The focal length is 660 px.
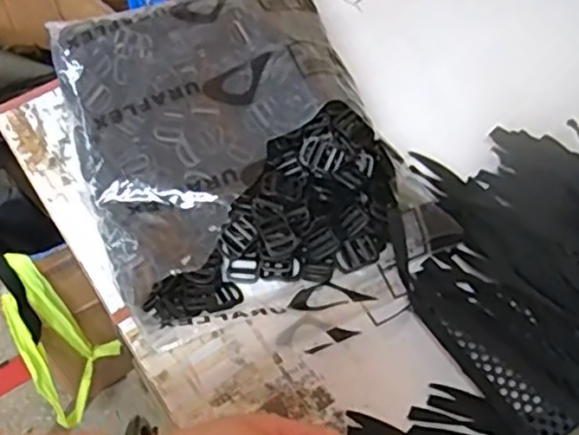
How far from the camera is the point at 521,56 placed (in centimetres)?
69.9

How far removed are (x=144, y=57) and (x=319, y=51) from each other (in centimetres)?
16.0

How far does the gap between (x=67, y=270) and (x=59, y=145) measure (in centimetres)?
30.7

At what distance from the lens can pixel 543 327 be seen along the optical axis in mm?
521

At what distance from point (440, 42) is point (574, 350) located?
1.176 feet

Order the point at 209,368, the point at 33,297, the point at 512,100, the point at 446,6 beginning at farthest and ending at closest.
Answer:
the point at 33,297 → the point at 446,6 → the point at 512,100 → the point at 209,368

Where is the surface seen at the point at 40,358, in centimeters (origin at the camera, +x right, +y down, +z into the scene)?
(-36.7, 20.7, 93.2)

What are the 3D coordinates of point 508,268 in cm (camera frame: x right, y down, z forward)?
(17.6, 4.2, 54.2)

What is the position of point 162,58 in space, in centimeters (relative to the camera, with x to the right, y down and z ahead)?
(-11.7, -14.4, 60.3)

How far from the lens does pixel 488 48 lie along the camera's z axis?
2.319 ft

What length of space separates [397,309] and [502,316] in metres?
0.080

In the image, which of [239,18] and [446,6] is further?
[446,6]

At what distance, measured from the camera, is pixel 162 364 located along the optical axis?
50.1 centimetres

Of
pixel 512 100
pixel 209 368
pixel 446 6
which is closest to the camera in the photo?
pixel 209 368

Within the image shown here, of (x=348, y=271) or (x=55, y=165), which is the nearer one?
(x=348, y=271)

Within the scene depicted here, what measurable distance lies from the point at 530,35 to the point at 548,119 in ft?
0.387

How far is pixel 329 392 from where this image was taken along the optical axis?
0.497 meters

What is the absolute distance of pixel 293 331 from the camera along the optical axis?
1.695ft

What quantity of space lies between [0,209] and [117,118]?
518 millimetres

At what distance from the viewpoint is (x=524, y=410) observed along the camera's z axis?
46.6 centimetres

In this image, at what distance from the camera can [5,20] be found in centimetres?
110.3

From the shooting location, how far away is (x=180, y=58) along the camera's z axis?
0.602 m

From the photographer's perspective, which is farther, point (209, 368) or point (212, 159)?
point (212, 159)
